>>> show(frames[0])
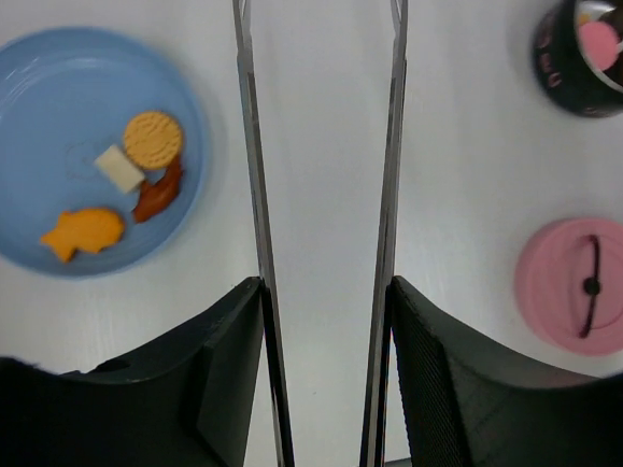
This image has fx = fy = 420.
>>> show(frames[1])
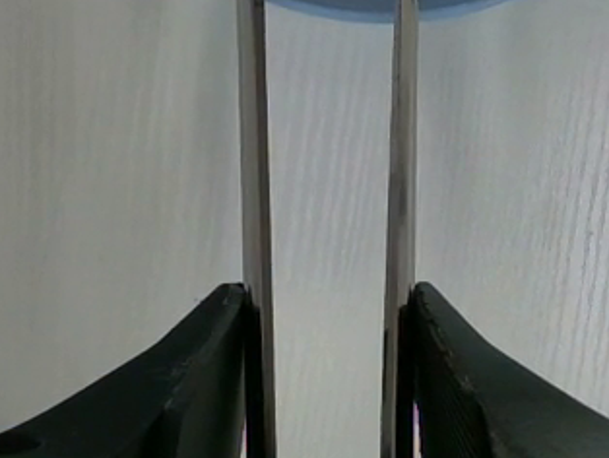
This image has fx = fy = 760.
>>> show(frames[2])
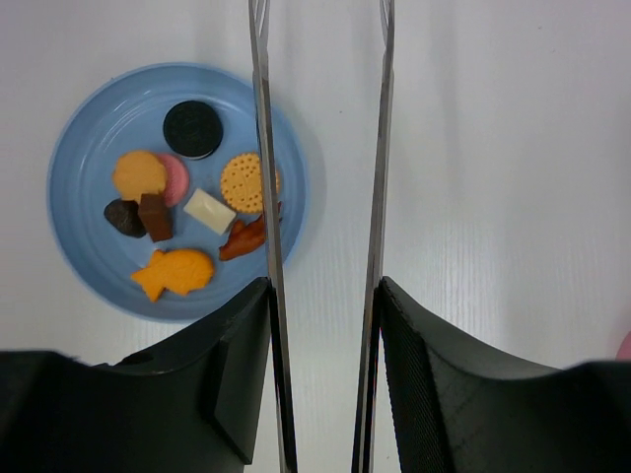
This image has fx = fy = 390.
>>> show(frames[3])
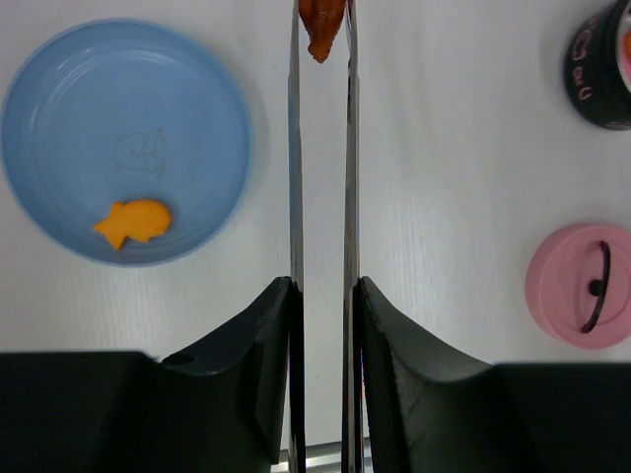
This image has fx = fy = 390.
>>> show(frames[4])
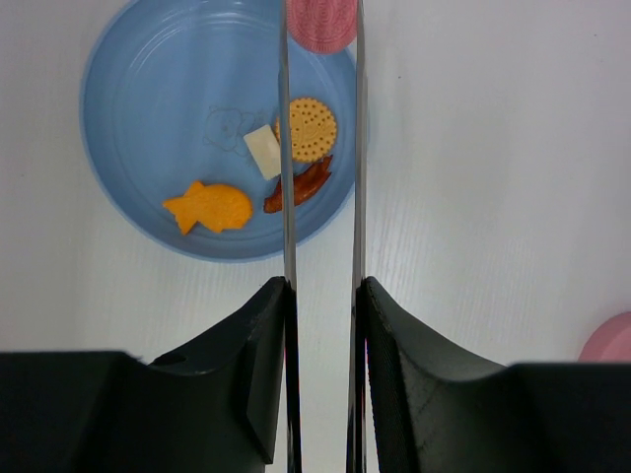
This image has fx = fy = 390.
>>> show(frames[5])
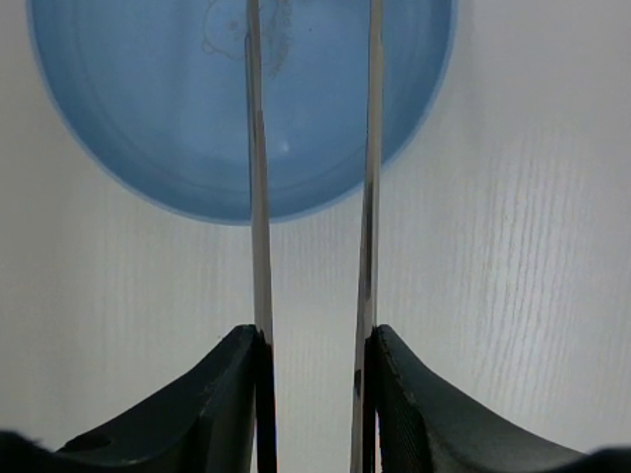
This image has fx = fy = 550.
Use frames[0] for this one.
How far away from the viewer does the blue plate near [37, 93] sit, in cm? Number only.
34.9
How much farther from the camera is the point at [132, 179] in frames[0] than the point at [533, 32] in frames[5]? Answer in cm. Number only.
5.7
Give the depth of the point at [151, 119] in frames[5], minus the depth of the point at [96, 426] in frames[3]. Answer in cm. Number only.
25.3
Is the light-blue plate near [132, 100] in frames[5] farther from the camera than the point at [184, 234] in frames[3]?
no
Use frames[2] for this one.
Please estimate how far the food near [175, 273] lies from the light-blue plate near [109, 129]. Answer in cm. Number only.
12.9
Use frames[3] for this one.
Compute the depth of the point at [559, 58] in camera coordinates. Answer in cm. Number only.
36.6
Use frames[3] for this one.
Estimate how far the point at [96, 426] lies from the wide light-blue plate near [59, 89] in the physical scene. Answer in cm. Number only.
37.5
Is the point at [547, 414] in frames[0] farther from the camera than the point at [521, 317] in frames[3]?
no
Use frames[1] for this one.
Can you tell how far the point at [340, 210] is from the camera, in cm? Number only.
26.2
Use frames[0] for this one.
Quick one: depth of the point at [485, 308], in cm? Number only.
37.1
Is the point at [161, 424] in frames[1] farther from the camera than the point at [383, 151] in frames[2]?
no
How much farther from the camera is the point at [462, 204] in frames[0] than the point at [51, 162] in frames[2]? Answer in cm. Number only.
8.3
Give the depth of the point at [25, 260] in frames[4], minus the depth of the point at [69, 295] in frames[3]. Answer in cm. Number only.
-5.7
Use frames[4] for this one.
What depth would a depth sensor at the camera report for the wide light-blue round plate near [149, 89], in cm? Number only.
27.7
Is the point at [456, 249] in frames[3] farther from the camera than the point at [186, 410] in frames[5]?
yes
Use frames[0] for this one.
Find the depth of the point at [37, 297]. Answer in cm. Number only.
34.9
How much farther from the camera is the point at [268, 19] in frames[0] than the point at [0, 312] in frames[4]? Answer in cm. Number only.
8.6
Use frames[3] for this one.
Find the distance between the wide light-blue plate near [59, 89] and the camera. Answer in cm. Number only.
31.7
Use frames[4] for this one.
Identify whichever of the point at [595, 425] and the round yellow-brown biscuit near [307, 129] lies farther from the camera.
round yellow-brown biscuit near [307, 129]
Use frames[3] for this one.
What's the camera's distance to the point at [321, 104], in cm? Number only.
34.8
